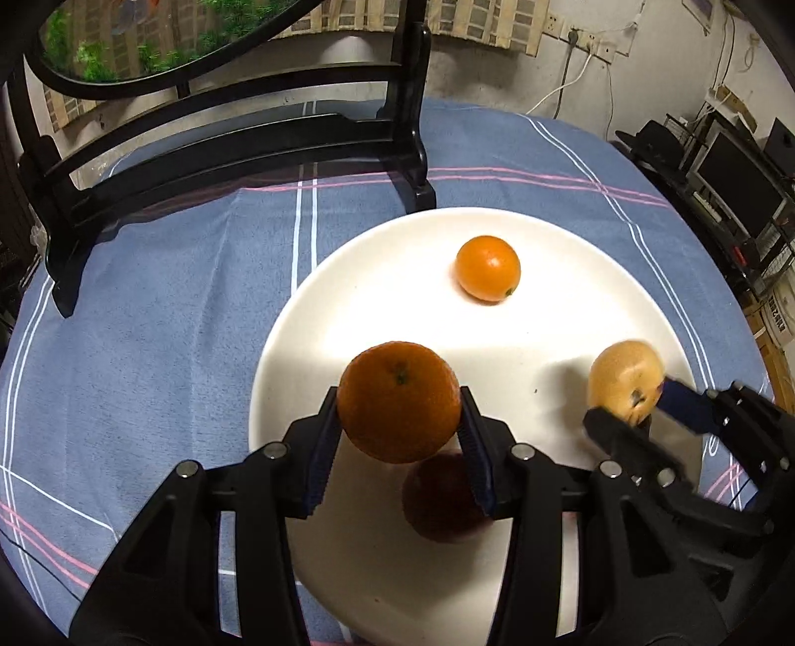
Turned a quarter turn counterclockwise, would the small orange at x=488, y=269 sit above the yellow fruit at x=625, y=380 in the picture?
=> no
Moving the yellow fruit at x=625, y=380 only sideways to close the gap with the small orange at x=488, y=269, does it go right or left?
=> left
